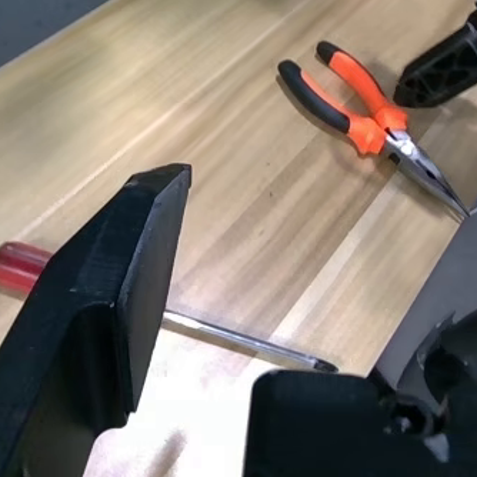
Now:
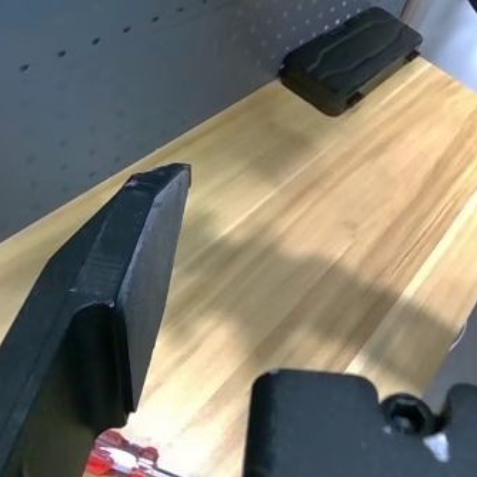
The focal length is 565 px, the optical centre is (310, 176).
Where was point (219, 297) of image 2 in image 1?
[220, 138]
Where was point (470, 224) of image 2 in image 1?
out of view
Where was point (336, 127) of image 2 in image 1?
out of view
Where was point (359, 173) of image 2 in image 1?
out of view
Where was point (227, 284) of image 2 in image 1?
[232, 122]
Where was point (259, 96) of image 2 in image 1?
out of view
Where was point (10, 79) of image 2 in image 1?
out of view
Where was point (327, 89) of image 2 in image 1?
out of view
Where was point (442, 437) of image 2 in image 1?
on the gripper
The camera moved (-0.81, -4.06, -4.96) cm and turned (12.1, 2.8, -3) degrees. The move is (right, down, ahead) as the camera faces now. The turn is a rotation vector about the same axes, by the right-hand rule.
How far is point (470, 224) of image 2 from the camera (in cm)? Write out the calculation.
Same point in image 1: out of view, so can't triangulate
Depth by eye: about 52.6 cm
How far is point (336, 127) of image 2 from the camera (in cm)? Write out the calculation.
Same point in image 1: out of view, so can't triangulate
Depth by eye: about 57.3 cm
